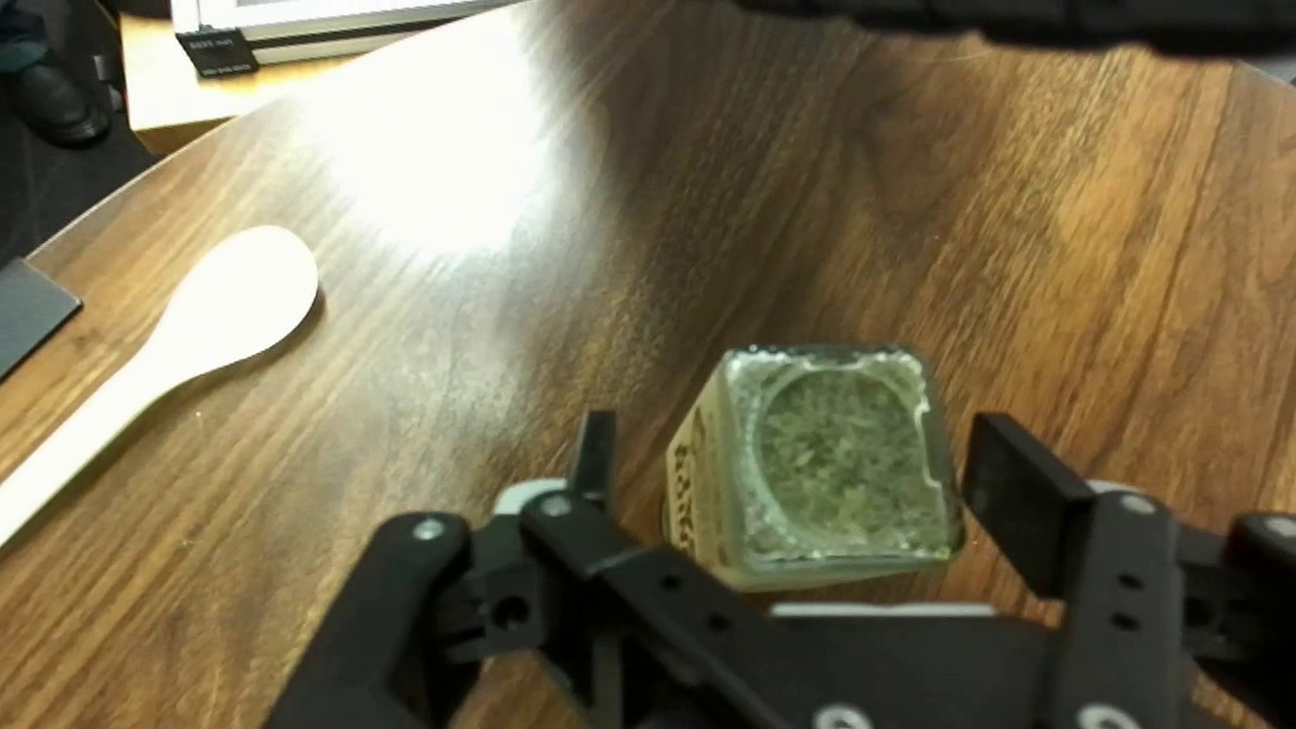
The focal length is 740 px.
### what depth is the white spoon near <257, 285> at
approx. 22.9 cm

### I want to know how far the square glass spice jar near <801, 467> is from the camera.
approx. 13.4 cm

